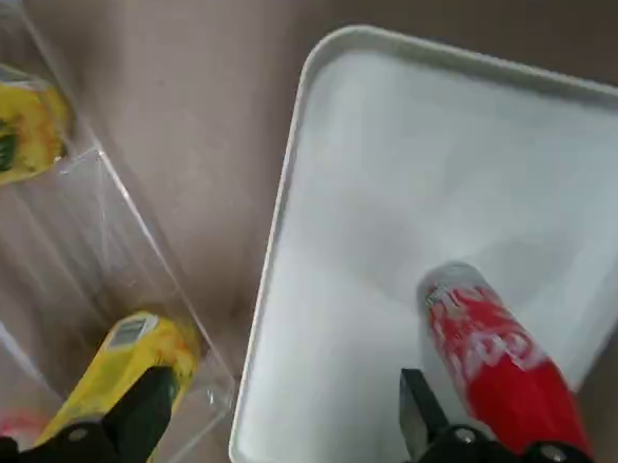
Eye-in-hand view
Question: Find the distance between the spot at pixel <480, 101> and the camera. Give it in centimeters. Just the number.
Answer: 26.4

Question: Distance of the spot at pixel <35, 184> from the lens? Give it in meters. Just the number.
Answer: 0.289

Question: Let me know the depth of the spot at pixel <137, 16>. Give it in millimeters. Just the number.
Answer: 252

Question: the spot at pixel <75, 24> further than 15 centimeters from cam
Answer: Yes.

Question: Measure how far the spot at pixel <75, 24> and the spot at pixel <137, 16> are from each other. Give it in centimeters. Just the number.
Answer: 4.0

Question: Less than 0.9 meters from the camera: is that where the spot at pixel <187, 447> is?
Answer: Yes.

